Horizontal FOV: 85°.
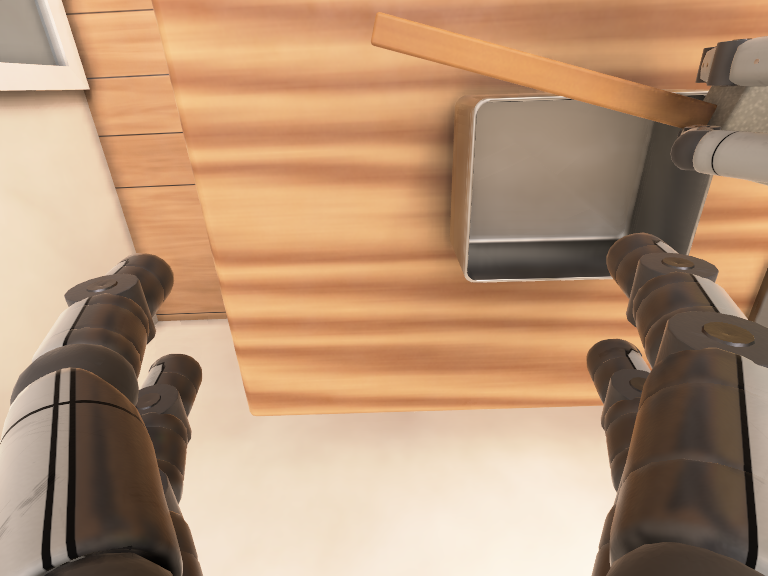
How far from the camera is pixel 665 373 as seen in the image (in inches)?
2.64

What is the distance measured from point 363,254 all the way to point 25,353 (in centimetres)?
89.1

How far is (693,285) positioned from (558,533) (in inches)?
29.73

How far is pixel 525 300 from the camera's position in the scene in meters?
0.455

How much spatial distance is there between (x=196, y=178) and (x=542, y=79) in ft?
1.036

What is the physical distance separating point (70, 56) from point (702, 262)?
4.442 feet

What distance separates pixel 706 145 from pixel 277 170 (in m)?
0.325

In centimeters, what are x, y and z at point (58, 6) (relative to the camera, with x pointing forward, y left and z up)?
(97.9, 76.3, 66.0)

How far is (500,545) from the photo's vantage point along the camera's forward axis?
0.673 meters

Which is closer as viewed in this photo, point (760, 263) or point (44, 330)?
point (760, 263)

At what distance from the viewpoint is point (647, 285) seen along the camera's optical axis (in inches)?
3.82

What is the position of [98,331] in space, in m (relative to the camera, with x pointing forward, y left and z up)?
(0.084, 0.057, -0.009)

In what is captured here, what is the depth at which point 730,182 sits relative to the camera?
0.398 m

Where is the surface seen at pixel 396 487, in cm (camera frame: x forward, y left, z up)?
(77.9, -2.3, -37.2)

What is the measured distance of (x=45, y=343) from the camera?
8.2 cm

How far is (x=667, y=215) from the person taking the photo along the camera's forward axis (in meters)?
0.356

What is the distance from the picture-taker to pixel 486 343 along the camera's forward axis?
479 mm

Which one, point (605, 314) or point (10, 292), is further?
point (10, 292)

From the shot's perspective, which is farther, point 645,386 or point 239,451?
point 239,451

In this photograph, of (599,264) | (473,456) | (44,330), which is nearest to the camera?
(599,264)

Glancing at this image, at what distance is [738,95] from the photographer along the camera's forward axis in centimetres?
22.6

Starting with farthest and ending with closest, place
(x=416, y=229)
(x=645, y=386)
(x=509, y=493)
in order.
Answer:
(x=509, y=493), (x=416, y=229), (x=645, y=386)

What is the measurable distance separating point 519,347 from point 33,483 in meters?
0.477
